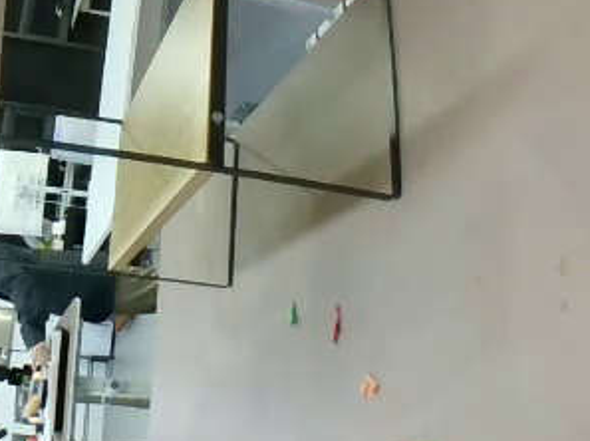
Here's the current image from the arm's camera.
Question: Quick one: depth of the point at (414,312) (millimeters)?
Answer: 525 millimeters

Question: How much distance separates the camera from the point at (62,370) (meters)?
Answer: 2.31 meters

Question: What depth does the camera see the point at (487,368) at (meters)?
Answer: 0.44 meters

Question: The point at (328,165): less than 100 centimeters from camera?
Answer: Yes

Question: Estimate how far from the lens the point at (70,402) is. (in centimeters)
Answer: 232 centimeters

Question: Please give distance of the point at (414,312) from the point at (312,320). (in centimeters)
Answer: 17 centimeters

